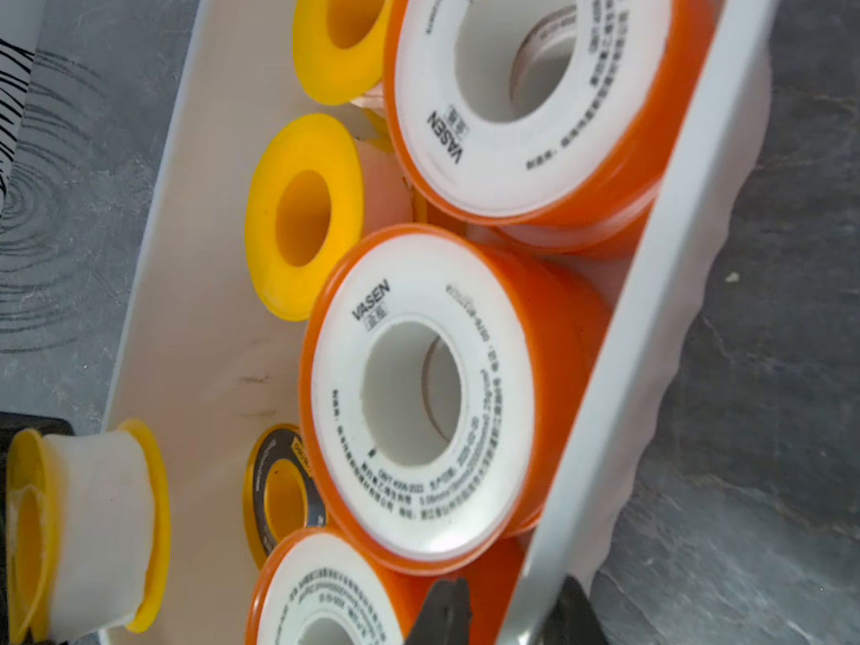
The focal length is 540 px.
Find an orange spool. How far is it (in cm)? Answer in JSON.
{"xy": [453, 332], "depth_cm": 11.5}
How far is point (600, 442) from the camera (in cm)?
7.9
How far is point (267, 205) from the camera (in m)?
0.17
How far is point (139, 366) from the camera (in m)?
0.18
